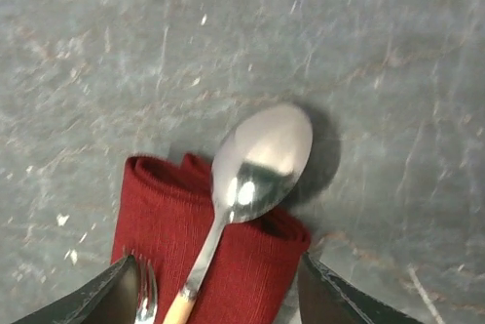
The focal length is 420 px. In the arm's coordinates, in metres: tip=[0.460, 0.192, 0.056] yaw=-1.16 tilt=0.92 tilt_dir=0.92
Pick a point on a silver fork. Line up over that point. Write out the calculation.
Silver fork: at (150, 282)
Where the gripper would land: (248, 254)
Gap right in the image ≈ -0.057 m
Gap up in the image ≈ -0.021 m
Image right, in the arm's axes = (cos(yaw), sin(yaw)) = (cos(-1.16), sin(-1.16)) = (0.399, -0.917)
Image up, in the arm's axes = (-sin(yaw), cos(yaw)) = (0.917, 0.399)
Move = gap right × image right + gap up × image up = -0.057 × (0.399, -0.917) + (-0.021) × (0.917, 0.399) = (-0.042, 0.044) m
Goal = tip + move = (0.460, 0.192) + (-0.042, 0.044) = (0.418, 0.236) m
Distance to move = √((-0.042)² + 0.044²) = 0.061 m
Lined up before moving (within 0.02 m)? 0.061 ≥ 0.02, so no
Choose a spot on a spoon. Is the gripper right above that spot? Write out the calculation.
Spoon: at (262, 155)
Where the gripper would land: (248, 254)
Gap right in the image ≈ 0.004 m
Gap up in the image ≈ 0.039 m
Image right, in the arm's axes = (cos(yaw), sin(yaw)) = (cos(-1.16), sin(-1.16)) = (0.399, -0.917)
Image up, in the arm's axes = (-sin(yaw), cos(yaw)) = (0.917, 0.399)
Move = gap right × image right + gap up × image up = 0.004 × (0.399, -0.917) + 0.039 × (0.917, 0.399) = (0.037, 0.012) m
Goal = tip + move = (0.460, 0.192) + (0.037, 0.012) = (0.497, 0.204) m
Distance to move = √(0.037² + 0.012²) = 0.039 m
Lined up (within 0.02 m)? 0.039 ≥ 0.02, so no
